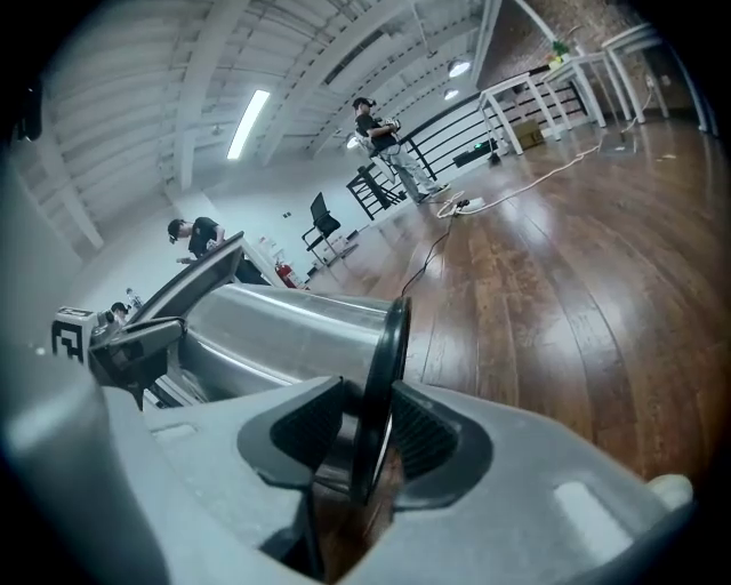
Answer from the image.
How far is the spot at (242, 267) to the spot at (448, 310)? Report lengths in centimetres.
About 189.4 centimetres, straight-line.
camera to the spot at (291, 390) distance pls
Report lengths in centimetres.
Maybe 7.6 centimetres.
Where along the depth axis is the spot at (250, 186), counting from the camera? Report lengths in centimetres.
The depth is 279.6 centimetres.
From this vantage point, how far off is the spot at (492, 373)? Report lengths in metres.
About 0.226 metres from the camera.
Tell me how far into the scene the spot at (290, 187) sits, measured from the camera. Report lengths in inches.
Maybe 139.2 inches.
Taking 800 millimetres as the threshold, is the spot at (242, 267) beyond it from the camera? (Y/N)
Y
